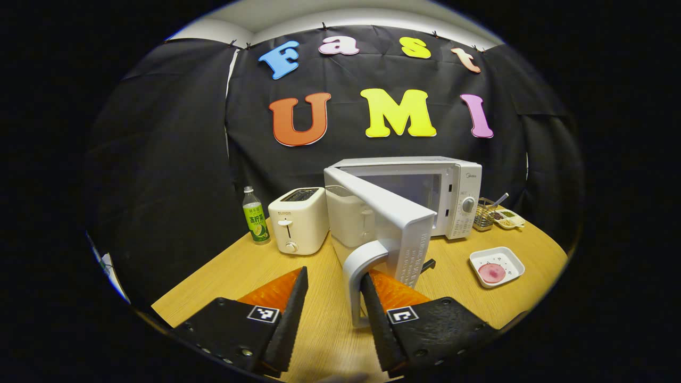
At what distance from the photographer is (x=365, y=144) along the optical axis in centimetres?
71.2

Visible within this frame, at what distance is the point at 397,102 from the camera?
65.5 cm

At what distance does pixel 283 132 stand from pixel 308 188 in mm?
368

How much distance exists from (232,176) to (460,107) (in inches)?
48.35

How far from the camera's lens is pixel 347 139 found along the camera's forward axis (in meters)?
0.710

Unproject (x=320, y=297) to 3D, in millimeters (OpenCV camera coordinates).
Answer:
(-35, 214, 255)

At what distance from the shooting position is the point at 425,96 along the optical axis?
62.6 centimetres

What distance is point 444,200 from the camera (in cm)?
37.3

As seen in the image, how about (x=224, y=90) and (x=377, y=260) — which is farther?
(x=224, y=90)

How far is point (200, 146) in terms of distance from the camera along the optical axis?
560 mm

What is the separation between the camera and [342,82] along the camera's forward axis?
0.651 meters

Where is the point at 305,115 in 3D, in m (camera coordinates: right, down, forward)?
(-0.153, -0.408, 0.690)

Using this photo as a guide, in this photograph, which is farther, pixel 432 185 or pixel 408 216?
pixel 432 185

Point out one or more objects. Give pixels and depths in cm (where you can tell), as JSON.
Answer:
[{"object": "white microwave", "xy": [452, 197], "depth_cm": 36.1}, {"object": "wooden table", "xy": [223, 276], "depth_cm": 29.1}, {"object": "white square plate", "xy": [496, 267]}, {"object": "green bottle", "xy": [255, 215], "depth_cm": 44.5}, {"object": "white toaster", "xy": [298, 221], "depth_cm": 38.8}, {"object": "wire basket", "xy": [484, 213]}]

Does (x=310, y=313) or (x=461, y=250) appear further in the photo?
(x=461, y=250)

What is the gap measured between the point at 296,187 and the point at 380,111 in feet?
1.813

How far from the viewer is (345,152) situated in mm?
723

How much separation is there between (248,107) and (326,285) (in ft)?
3.011
